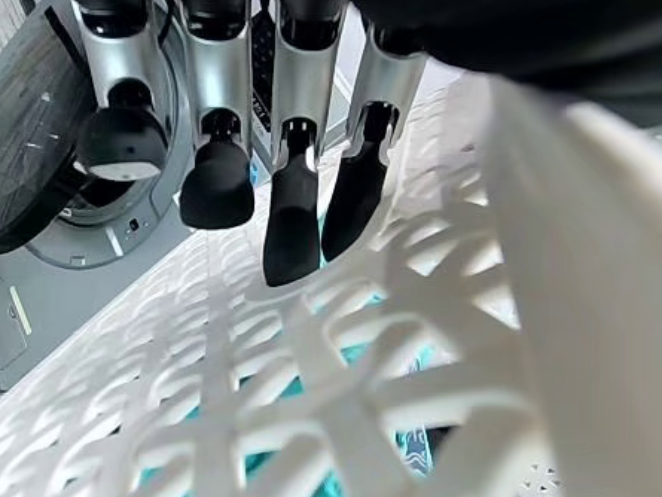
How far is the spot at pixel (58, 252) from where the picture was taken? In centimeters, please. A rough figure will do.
Depth: 69 cm.

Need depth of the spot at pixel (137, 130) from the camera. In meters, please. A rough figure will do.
It's 0.10 m away.

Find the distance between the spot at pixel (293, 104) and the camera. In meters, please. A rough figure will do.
It's about 0.12 m away.

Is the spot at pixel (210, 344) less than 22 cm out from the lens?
yes

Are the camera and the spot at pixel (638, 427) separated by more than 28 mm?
yes

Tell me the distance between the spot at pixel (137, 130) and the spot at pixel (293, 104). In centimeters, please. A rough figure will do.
~4 cm

